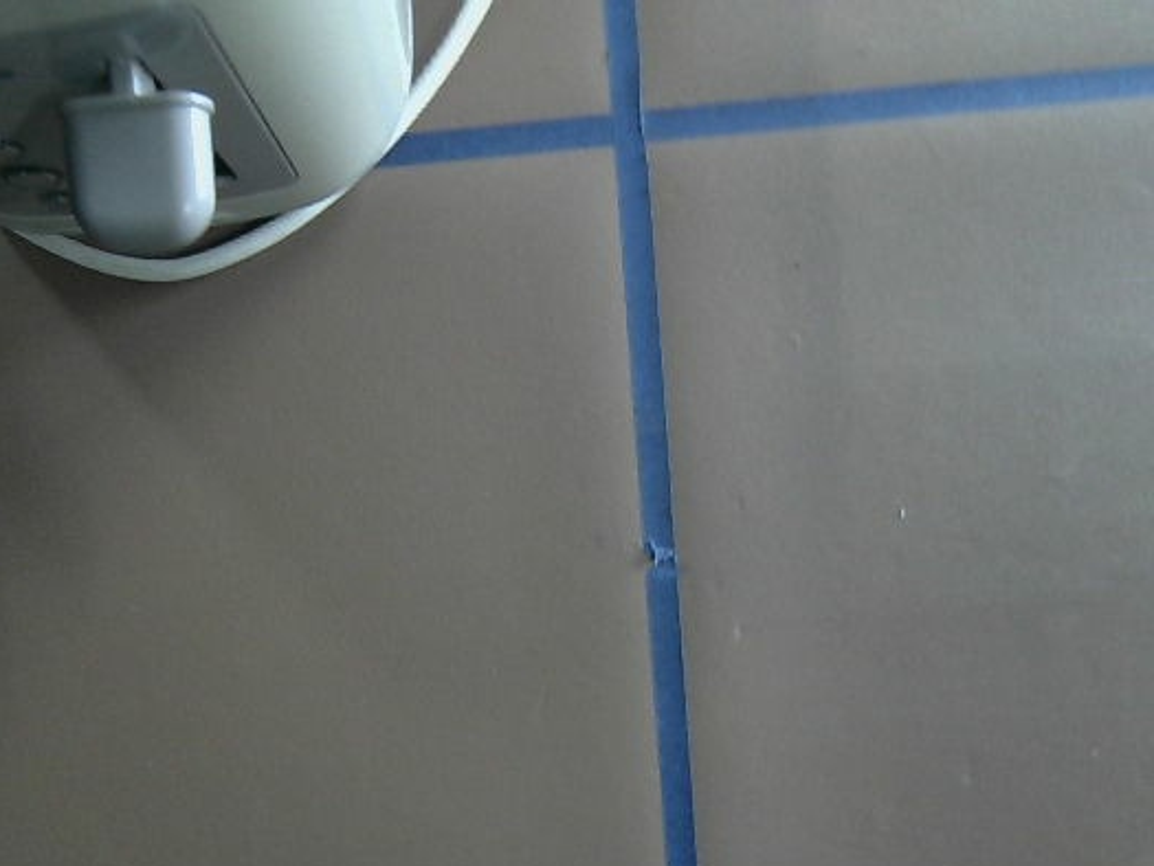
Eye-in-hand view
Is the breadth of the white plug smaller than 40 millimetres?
yes
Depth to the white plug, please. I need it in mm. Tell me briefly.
I'd say 184 millimetres.
